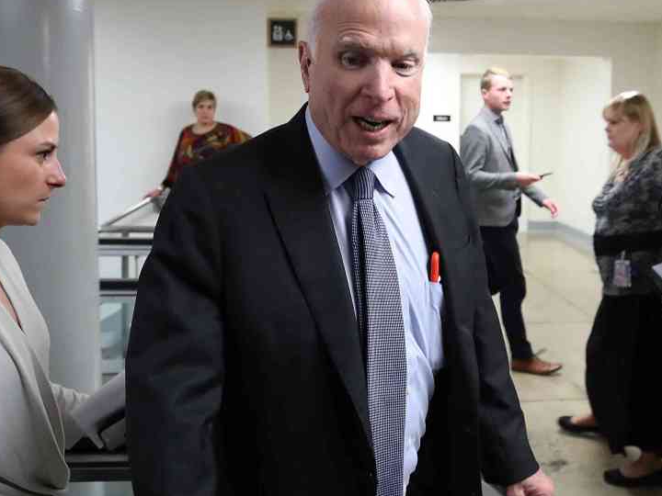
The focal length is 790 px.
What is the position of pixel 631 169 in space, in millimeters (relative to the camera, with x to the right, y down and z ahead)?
(1198, -314, 3112)

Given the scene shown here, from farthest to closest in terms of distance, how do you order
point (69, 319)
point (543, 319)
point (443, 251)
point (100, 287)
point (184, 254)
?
point (543, 319)
point (100, 287)
point (69, 319)
point (443, 251)
point (184, 254)

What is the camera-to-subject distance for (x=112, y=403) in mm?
1330

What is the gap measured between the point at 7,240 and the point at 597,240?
223 centimetres

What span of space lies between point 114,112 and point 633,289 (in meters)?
6.02

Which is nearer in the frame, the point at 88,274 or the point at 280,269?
the point at 280,269

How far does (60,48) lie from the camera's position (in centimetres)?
223

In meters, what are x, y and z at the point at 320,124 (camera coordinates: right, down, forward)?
(-0.02, -0.18, 1.17)

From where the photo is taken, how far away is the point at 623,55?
9.08 metres

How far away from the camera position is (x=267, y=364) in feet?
3.54

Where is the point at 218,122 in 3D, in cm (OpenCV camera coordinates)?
(-105, -118, 747)

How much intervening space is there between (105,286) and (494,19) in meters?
6.86

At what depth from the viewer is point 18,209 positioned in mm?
1282

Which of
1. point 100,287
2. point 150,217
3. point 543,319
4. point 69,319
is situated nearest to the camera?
point 69,319

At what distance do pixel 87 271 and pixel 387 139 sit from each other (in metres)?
1.58

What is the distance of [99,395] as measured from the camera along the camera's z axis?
1.34 meters

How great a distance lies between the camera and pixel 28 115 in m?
1.26

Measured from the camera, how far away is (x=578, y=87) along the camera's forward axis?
10.4 m

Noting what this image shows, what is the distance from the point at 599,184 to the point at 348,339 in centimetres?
926

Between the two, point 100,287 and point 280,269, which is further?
point 100,287

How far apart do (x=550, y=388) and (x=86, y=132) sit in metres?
3.19

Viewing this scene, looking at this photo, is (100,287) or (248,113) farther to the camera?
(248,113)

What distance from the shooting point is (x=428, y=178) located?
4.32 feet
